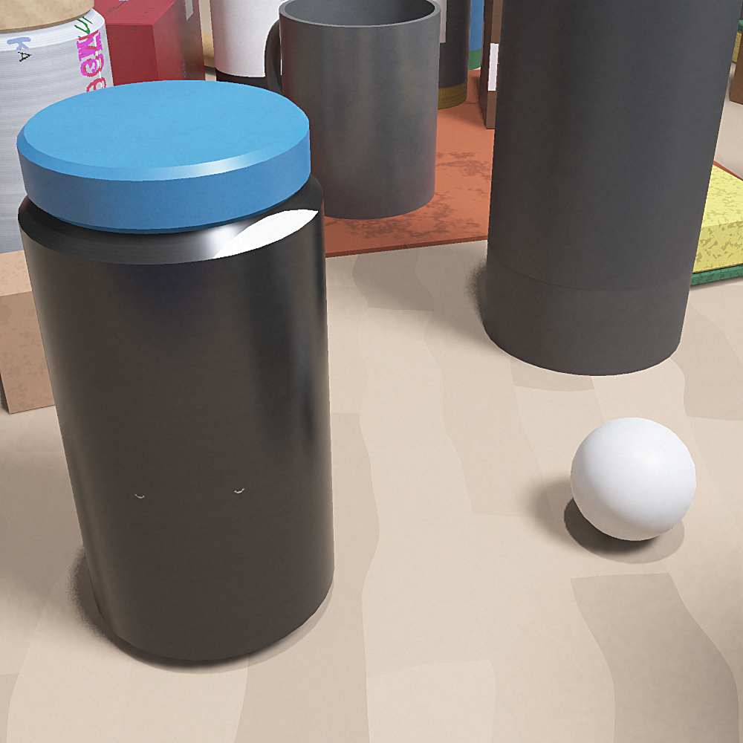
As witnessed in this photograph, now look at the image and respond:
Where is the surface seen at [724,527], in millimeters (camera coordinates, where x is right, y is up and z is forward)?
(119, -53, 342)

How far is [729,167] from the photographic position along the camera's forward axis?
62.5 cm

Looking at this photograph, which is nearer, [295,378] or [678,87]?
[295,378]

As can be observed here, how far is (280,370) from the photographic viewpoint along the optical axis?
0.815 ft

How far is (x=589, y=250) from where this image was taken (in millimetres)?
394

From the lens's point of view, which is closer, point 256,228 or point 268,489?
point 256,228

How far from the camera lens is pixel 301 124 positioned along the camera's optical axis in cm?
24.0

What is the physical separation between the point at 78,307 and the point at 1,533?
0.463ft

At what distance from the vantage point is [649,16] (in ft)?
1.135

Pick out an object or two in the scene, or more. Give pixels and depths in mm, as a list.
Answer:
- mug [362,98]: 518 mm
- ball [633,478]: 313 mm

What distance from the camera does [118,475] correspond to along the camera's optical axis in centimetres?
25.5

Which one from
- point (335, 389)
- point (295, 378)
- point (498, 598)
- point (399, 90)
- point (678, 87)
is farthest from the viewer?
point (399, 90)

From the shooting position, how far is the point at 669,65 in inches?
14.01

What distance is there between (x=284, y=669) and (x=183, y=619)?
0.034m

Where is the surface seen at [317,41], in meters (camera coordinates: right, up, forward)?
(-0.027, 0.164, 0.508)

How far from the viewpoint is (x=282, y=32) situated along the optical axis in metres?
0.527

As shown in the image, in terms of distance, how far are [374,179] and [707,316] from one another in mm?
187
